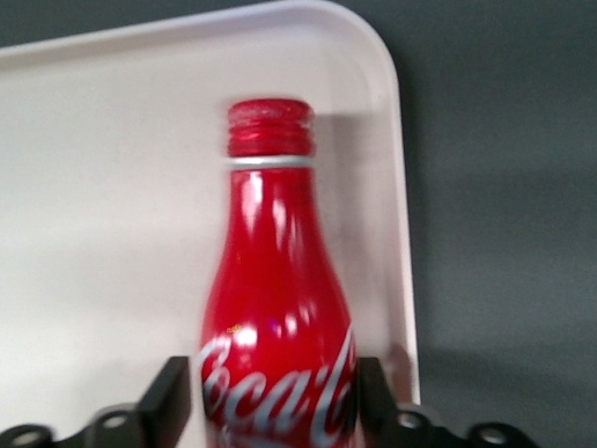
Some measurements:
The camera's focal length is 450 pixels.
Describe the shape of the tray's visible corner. Rounded
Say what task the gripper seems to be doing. Grasping a bottle
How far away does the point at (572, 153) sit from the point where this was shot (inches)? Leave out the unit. 6.1
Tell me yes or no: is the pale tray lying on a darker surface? Yes, it is.
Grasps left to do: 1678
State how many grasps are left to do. There are 1678 grasps left to do.
